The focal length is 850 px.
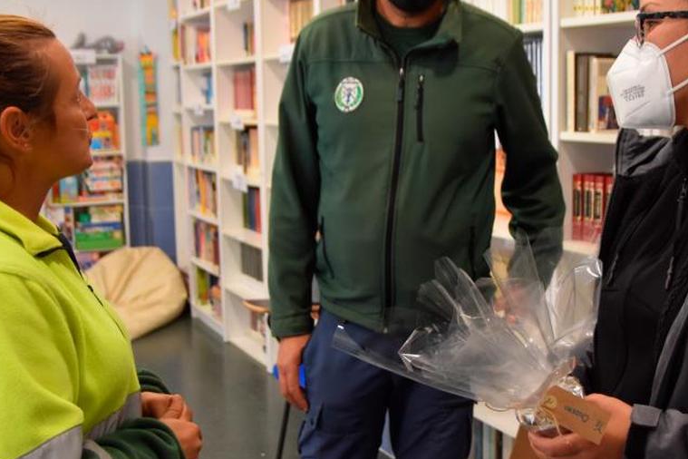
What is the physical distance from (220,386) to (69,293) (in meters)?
3.68

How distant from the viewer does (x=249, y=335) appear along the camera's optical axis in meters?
5.63

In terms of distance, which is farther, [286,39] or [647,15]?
[286,39]

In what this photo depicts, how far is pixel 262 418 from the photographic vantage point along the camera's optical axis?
4.22 m

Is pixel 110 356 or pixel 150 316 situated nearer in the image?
pixel 110 356

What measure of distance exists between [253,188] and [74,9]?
249cm

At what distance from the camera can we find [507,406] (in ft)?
4.00

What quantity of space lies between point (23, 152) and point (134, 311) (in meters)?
5.04

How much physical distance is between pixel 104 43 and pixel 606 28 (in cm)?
492

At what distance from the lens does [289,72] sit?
2021mm

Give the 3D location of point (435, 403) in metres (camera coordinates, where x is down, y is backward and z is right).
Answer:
(0.38, -1.84, 0.20)

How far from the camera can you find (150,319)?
6.04 meters

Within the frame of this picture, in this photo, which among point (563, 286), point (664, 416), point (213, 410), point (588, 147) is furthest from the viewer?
point (213, 410)

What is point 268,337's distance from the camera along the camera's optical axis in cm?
507

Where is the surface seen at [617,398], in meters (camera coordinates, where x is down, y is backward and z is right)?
(0.25, -1.24, 0.41)

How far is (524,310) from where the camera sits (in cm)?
136

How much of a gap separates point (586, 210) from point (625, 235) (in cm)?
141

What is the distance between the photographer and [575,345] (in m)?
1.29

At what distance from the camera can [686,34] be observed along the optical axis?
1.19 metres

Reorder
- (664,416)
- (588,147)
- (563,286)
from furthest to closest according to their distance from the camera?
(588,147) → (563,286) → (664,416)

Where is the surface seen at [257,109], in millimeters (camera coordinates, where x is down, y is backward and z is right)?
(-694, -4956, -493)

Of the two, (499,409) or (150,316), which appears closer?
(499,409)

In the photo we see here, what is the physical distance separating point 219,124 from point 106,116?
155 centimetres
